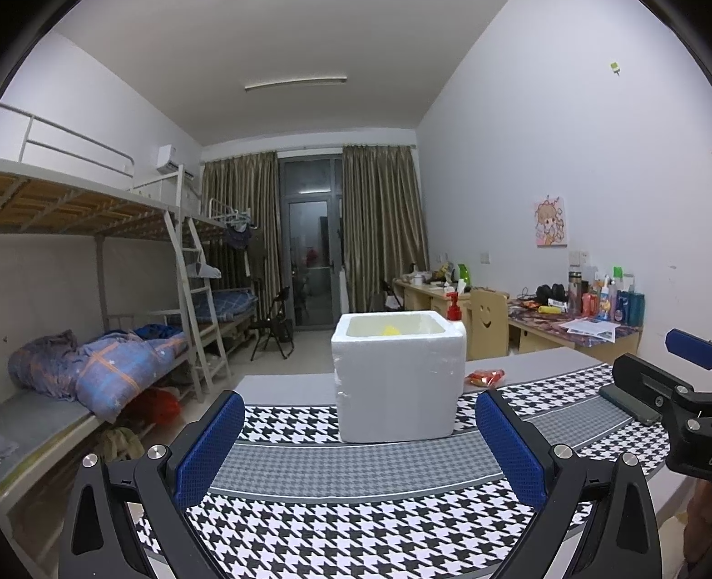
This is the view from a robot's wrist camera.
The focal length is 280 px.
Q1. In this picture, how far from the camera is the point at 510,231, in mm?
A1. 1899

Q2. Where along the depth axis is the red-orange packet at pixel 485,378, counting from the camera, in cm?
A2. 50.4

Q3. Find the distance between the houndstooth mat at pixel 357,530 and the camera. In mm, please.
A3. 201

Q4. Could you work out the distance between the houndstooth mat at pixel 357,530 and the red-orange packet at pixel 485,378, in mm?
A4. 406

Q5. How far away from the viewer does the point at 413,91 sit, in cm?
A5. 277.6

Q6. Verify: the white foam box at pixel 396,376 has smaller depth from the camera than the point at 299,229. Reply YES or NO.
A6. YES

